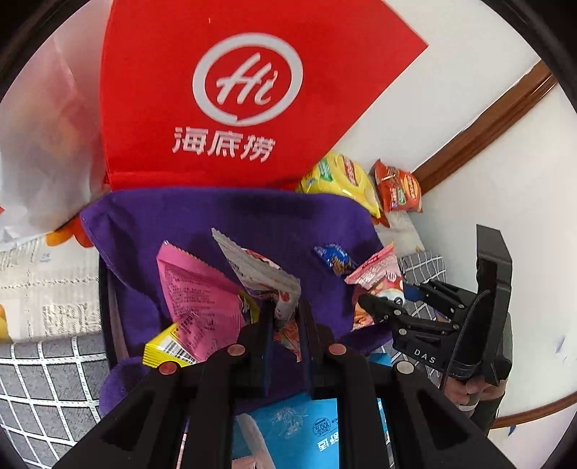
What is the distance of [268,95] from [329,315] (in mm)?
232

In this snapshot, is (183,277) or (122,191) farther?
(122,191)

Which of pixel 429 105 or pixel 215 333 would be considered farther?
pixel 429 105

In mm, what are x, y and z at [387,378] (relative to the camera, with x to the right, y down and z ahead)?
(35, 44, 61)

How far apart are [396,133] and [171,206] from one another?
43.8cm

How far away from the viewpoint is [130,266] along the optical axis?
0.159m

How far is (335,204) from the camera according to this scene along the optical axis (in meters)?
0.307

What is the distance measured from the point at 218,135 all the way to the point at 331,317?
0.732 ft

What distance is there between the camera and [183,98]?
4.83 inches

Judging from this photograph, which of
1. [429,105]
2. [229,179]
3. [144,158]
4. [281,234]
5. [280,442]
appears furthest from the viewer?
[429,105]

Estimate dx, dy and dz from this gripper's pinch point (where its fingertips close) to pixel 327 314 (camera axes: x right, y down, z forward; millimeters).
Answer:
(50, 39, 116)

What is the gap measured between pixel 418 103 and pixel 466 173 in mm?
291

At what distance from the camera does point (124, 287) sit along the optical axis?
152 millimetres

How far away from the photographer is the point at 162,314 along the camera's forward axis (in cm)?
16.5

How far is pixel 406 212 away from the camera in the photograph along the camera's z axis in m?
0.514

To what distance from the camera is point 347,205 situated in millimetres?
314

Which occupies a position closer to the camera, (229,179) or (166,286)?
(166,286)

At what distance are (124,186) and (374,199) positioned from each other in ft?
1.294

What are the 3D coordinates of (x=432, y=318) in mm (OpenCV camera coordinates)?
(294, 132, 355)

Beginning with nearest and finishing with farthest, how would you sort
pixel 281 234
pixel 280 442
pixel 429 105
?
pixel 280 442 → pixel 281 234 → pixel 429 105

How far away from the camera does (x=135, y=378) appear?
11.3 cm

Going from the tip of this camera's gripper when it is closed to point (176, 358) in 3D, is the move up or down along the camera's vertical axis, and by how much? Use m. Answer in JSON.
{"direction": "down", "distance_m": 0.040}

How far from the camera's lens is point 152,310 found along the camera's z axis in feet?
0.512

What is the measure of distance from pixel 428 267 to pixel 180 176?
50.5 cm

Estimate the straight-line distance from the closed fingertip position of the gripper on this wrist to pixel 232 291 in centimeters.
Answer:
4.4

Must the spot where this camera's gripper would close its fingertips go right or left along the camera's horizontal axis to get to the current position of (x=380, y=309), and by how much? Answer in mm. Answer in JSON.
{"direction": "right", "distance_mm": 93}

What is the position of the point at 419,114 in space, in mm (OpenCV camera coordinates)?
(273, -278, 324)
